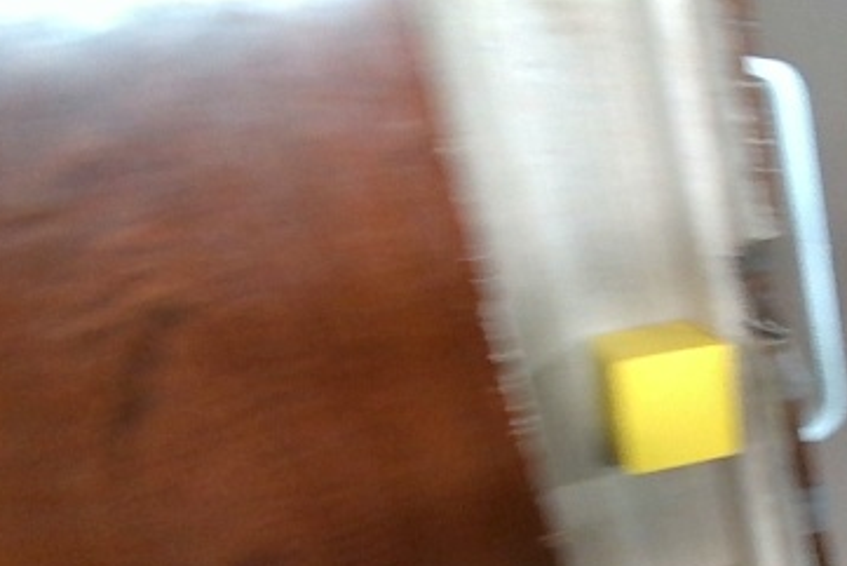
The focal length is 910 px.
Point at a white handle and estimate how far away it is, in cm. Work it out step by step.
Position in the image: (794, 127)
Opposite edges: (774, 60), (831, 434)
Apparent span = sqrt((831 - 774)^2 + (434 - 60)^2) = 378 px
Physical span: about 23.0 cm
Depth = focal length * physical span / apparent span = 910 * 23.0 / 378 = 55.4 cm
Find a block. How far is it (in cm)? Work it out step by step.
Position in the image: (669, 374)
Opposite edges: (661, 324), (684, 465)
Apparent span = sqrt((684 - 661)^2 + (465 - 324)^2) = 143 px
Physical span: about 6.3 cm
Depth = focal length * physical span / apparent span = 910 * 6.3 / 143 = 40.1 cm
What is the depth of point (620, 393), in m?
0.374
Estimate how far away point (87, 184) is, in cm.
26.6
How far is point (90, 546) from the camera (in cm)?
29.9
